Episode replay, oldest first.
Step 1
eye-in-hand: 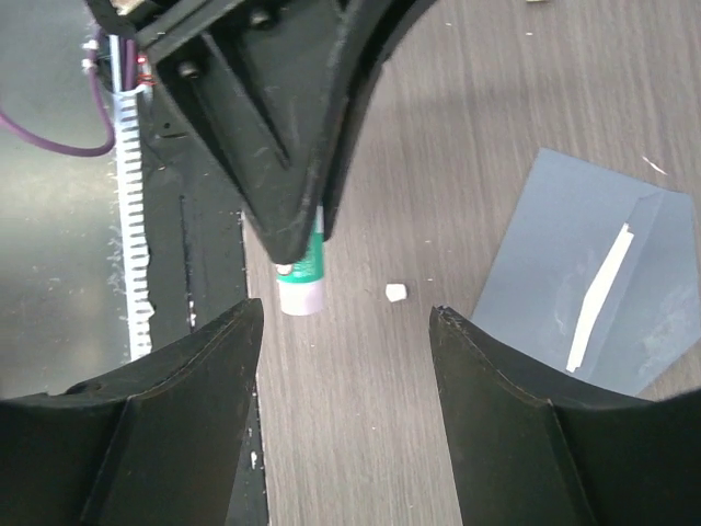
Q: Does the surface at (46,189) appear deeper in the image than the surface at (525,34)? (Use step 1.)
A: Yes
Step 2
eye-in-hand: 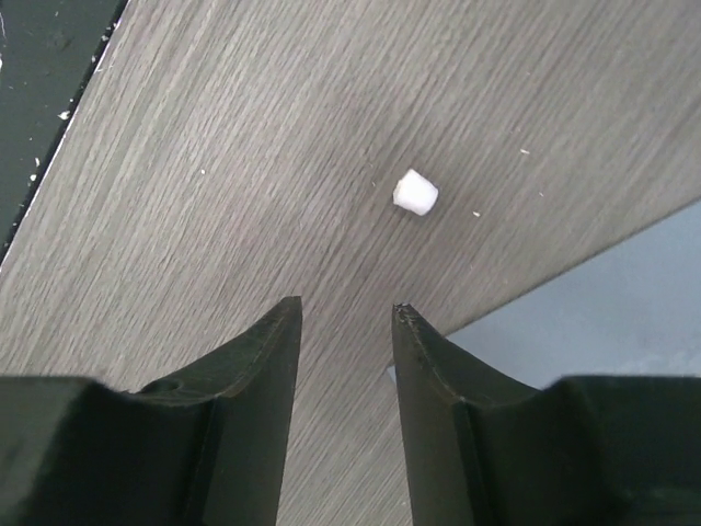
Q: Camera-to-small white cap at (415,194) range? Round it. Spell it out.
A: Eighteen centimetres
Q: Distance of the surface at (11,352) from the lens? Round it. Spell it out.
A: Twenty centimetres
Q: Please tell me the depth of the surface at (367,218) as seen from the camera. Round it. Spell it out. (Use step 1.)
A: Forty centimetres
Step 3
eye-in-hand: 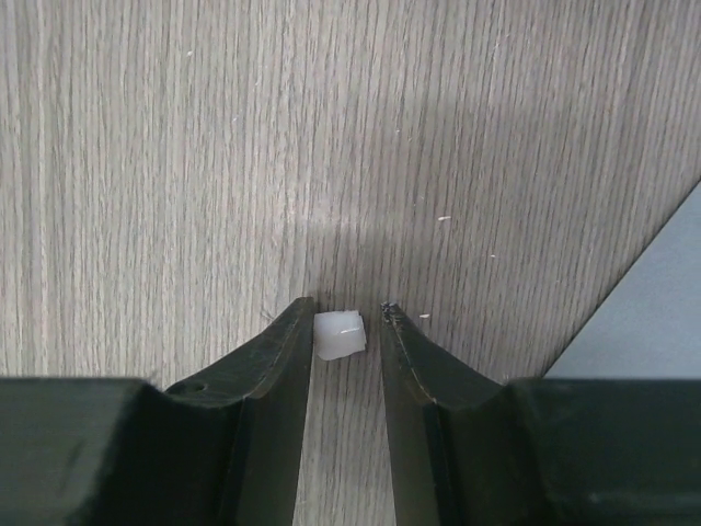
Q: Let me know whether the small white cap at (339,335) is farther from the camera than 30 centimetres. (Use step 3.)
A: No
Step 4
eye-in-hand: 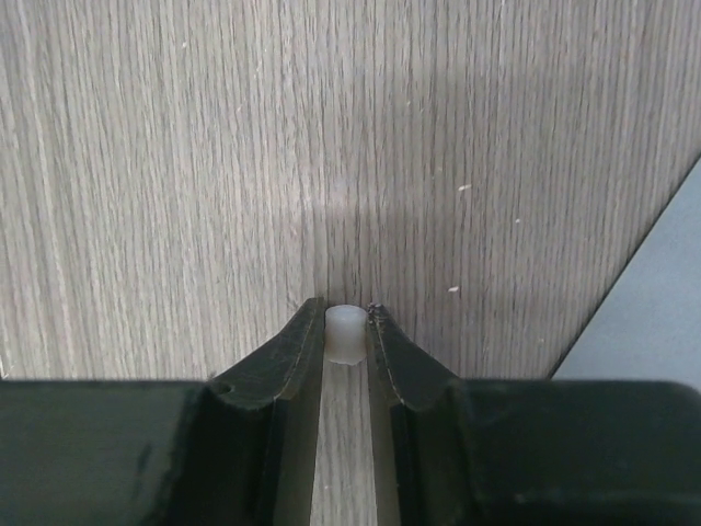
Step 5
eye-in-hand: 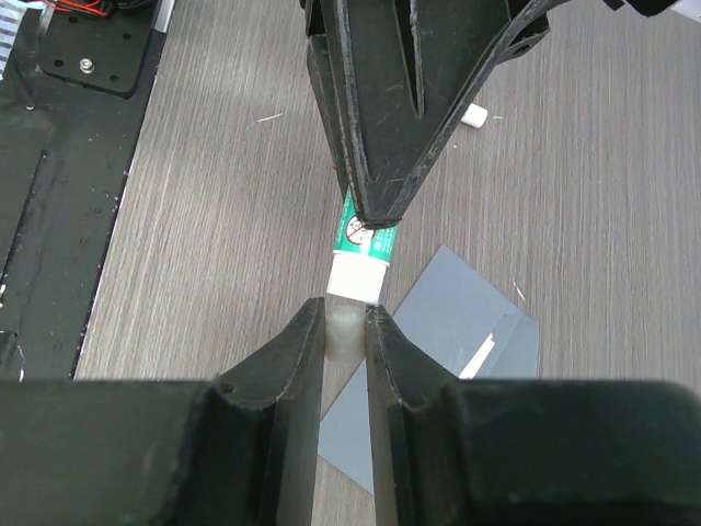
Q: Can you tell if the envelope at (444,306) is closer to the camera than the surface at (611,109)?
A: Yes
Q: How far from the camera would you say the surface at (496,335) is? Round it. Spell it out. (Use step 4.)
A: Fifteen centimetres
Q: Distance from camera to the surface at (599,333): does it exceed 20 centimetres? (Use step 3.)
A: No
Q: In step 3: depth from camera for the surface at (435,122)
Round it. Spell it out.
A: Fourteen centimetres
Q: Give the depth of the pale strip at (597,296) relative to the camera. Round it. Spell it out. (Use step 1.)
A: Thirty-six centimetres
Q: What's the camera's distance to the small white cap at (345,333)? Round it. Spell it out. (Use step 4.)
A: Fourteen centimetres
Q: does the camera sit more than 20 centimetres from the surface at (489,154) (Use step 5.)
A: Yes
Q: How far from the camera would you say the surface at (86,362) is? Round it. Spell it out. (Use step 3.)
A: Sixteen centimetres
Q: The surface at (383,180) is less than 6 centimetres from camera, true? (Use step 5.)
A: No
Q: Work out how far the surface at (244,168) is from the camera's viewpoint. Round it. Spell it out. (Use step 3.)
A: Fifteen centimetres
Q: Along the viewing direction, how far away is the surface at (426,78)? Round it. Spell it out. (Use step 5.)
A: Thirteen centimetres
